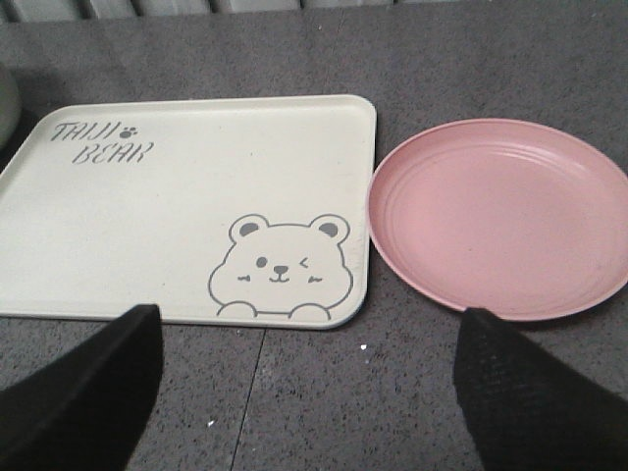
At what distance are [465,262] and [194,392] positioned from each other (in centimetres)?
21.9

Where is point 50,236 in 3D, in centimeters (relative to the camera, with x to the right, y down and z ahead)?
(-24.0, 1.5, 44.7)

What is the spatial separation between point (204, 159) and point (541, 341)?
33.8 centimetres

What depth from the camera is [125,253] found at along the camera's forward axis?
42.2cm

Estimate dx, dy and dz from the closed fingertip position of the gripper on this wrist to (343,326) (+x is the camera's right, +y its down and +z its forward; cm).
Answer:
(2.2, 4.8, 23.5)

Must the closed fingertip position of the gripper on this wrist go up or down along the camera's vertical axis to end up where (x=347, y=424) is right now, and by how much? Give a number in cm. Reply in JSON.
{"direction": "down", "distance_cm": 10.0}

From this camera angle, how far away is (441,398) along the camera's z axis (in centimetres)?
31.4

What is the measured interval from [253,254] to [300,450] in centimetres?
15.7

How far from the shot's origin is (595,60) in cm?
51.9

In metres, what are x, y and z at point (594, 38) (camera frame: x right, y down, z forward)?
(0.311, -0.202, 0.545)

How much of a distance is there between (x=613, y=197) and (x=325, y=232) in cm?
22.2

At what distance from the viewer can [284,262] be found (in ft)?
1.293

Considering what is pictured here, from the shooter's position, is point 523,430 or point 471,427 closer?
point 523,430

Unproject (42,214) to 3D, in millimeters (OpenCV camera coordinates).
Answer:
(-259, -6, 468)

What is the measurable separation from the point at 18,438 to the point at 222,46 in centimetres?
63.7

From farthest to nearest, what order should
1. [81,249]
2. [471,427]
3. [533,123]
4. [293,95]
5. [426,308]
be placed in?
[293,95] → [533,123] → [81,249] → [426,308] → [471,427]

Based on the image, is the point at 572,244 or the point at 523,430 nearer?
the point at 523,430

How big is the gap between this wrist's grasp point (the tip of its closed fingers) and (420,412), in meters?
0.222

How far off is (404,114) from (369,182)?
4.36 inches

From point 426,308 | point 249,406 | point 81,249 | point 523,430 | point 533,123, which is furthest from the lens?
point 533,123

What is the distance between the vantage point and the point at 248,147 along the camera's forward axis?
491mm

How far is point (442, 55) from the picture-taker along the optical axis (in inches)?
22.18

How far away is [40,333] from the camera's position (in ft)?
1.269

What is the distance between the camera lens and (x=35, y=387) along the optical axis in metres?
0.079

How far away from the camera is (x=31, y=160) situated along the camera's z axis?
524mm

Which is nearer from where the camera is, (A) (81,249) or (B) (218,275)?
(B) (218,275)

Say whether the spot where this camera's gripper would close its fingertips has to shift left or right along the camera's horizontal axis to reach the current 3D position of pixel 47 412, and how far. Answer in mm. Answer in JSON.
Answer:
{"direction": "left", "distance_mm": 39}
